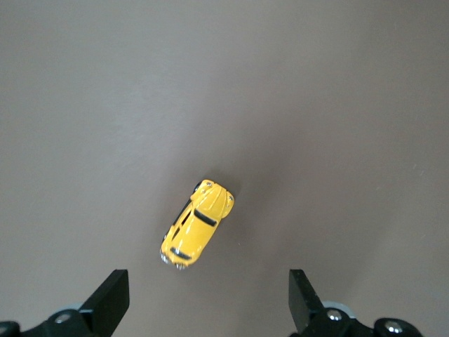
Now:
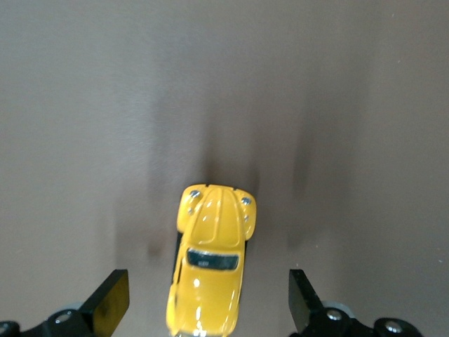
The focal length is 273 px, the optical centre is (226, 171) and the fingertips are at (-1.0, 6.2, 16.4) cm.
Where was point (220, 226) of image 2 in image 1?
[214, 205]
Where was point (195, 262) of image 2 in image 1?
[197, 215]
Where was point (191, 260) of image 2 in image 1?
[195, 213]
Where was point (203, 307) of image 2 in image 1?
[186, 239]
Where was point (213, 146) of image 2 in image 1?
[221, 162]
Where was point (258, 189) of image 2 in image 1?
[238, 195]
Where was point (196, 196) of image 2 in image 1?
[208, 185]
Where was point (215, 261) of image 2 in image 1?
[206, 219]
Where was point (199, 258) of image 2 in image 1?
[199, 214]
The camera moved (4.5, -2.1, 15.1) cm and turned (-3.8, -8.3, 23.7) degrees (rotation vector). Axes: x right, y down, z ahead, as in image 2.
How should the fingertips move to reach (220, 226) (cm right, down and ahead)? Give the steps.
Match in image 1: (214, 205)
Lens distortion: small
Corrected for the turn = (214, 205) rotated by (3.8, 8.3, -23.7) degrees = (264, 181)
Disparity in y = 181 - 226 = -45 px
Pixels from centre = 181 - 171 = 10 px
Depth = (focal length * move down - pixels from centre * move ahead) / disparity = (273 * (-2.1) - 10 * 15.1) / (-45) = (-573.3 - 151) / (-45) = -724.3 / (-45) = 16.1 cm
Right of the camera = (x - centre x) * depth / focal length = (220 - 226) * 16.1 / 273 = -0.4 cm
Down from the camera = (y - centre y) * depth / focal length = (226 - 171) * 16.1 / 273 = 3.2 cm
From the fingertips = (right, down, depth) - fingertips = (-0.4, 3.2, 16.1) - (-1.0, 6.2, 16.4) = (0.6, -3.0, -0.3) cm
Between the fingers? no
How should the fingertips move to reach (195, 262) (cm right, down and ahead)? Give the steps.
Match in image 1: (197, 215)
Lens distortion: small
Corrected for the turn = (197, 215) rotated by (3.8, 8.3, -23.7) degrees = (252, 197)
Disparity in y = 197 - 262 = -65 px
Pixels from centre = 197 - 171 = 26 px
Depth = (focal length * move down - pixels from centre * move ahead) / disparity = (273 * (-2.1) - 26 * 15.1) / (-65) = (-573.3 - 392.6) / (-65) = -965.9 / (-65) = 14.9 cm
Right of the camera = (x - centre x) * depth / focal length = (195 - 226) * 14.9 / 273 = -1.7 cm
Down from the camera = (y - centre y) * depth / focal length = (262 - 171) * 14.9 / 273 = 5.0 cm
From the fingertips = (right, down, depth) - fingertips = (-1.7, 5.0, 14.9) - (-1.0, 6.2, 16.4) = (-0.7, -1.2, -1.5) cm
Between the fingers? maybe
